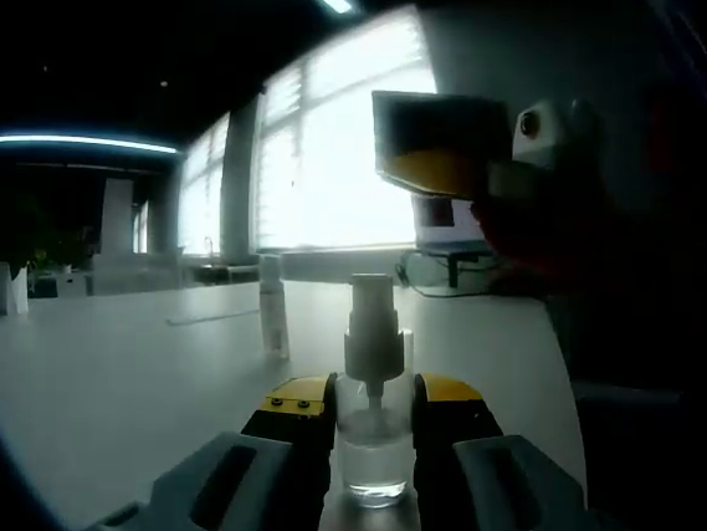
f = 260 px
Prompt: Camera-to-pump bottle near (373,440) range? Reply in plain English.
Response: The pump bottle near (373,440) lies at roughly 8.3 cm from the camera.

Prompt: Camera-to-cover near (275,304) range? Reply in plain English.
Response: The cover near (275,304) lies at roughly 28.4 cm from the camera.

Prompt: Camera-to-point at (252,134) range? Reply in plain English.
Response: The point at (252,134) lies at roughly 228.2 cm from the camera.

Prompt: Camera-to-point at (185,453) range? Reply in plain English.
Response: The point at (185,453) lies at roughly 10.7 cm from the camera.

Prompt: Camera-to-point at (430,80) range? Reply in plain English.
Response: The point at (430,80) lies at roughly 129.2 cm from the camera.

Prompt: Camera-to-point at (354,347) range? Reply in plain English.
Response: The point at (354,347) lies at roughly 9.2 cm from the camera.

